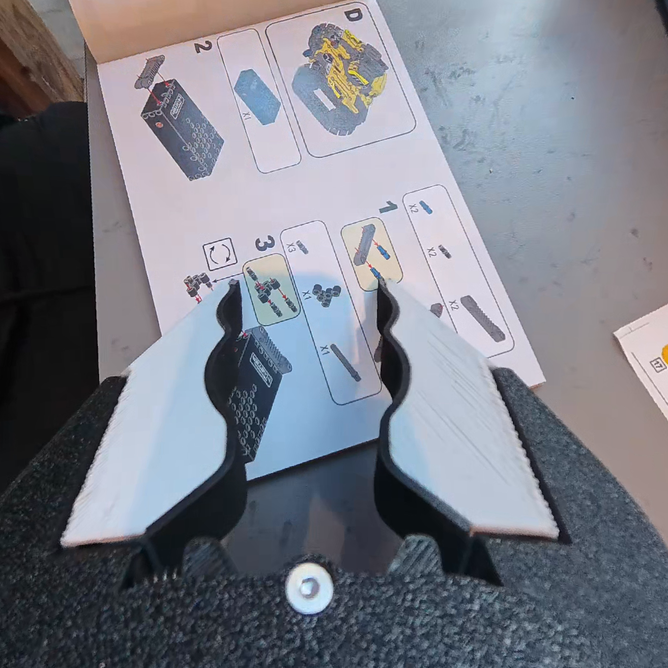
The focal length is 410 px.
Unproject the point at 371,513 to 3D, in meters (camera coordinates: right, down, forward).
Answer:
(0.012, 0.060, 0.140)

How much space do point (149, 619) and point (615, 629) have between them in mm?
58

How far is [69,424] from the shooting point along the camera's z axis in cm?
7.7

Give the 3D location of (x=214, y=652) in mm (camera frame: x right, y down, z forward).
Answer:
(-14, 36, 46)

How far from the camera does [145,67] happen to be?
17.2cm

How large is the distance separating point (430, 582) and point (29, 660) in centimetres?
4.7

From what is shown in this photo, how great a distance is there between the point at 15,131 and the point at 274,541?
0.345 metres

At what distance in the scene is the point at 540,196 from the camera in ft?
0.554

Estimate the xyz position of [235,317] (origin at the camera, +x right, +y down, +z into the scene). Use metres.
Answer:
(-0.031, -0.005, 0.123)

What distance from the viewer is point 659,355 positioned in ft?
0.513

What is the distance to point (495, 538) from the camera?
64 mm

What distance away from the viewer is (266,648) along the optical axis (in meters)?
0.047

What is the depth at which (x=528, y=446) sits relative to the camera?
7.9cm

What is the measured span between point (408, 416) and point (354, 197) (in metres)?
0.108

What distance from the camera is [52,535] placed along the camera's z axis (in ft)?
0.195

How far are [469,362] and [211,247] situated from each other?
10.7cm

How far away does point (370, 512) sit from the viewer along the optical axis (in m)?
0.140
